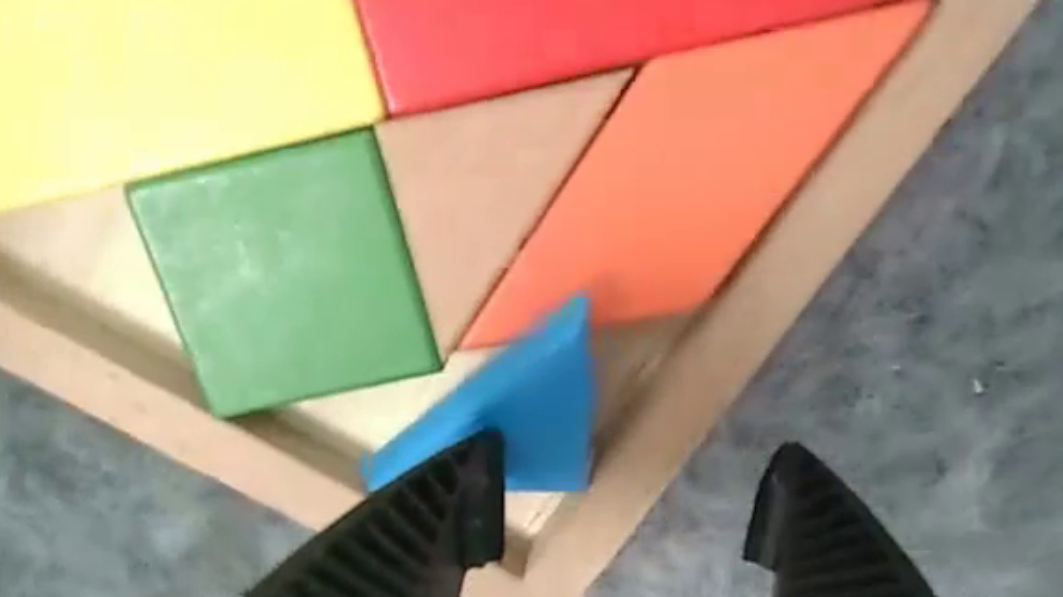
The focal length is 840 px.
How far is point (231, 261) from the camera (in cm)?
12.1
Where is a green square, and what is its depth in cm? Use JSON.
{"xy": [279, 253], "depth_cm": 12.0}
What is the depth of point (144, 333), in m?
0.13
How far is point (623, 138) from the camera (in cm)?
11.3
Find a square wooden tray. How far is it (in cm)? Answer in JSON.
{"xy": [52, 300], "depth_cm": 12.7}
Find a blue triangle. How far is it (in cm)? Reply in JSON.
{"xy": [532, 393], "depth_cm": 12.4}
